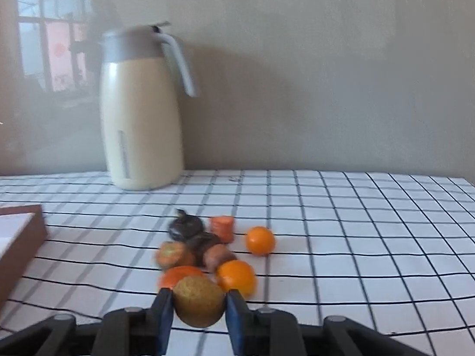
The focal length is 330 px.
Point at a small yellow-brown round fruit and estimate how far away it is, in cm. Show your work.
Pixel: (199, 298)
Opposite edges: (198, 276), (198, 327)
Size in pixels = 327 - 276 = 51 px
Real size: about 2.1 cm
Depth = focal length * real size / size in pixels = 330 * 2.1 / 51 = 13.6 cm
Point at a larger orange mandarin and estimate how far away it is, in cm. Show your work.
Pixel: (235, 274)
Opposite edges: (217, 269), (256, 284)
Size in pixels = sqrt((256 - 217)^2 + (284 - 269)^2) = 42 px
Real size: about 3.7 cm
Depth = focal length * real size / size in pixels = 330 * 3.7 / 42 = 29.1 cm
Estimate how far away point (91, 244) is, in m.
0.394
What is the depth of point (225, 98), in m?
0.573
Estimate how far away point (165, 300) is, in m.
0.121
